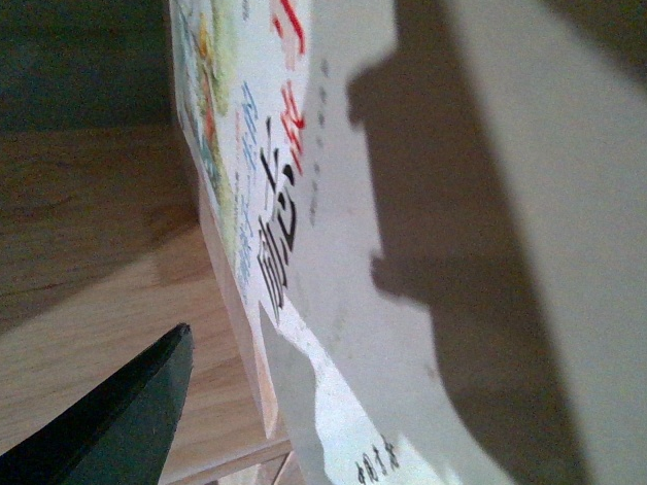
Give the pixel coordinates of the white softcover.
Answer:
(334, 150)

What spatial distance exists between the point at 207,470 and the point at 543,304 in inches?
8.31

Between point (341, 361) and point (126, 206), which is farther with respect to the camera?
point (126, 206)

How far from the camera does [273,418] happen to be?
19.1 cm

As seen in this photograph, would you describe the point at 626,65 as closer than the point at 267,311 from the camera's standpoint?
Yes

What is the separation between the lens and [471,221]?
0.042 m

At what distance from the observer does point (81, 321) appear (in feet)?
0.777

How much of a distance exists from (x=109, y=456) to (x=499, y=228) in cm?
7.1

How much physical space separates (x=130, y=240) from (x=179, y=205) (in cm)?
4.7

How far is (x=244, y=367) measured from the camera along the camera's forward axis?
234 mm

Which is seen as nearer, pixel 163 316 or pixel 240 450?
pixel 240 450

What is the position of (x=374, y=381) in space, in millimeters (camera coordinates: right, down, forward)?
(9, 23, 69)

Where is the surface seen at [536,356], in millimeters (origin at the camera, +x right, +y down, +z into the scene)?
(20, 11, 39)

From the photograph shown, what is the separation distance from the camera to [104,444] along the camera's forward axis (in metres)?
0.066

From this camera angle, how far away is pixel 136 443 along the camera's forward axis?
76 millimetres

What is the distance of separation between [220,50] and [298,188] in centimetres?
5.3

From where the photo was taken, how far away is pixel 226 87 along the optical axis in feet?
0.358

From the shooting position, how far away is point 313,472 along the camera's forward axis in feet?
0.379
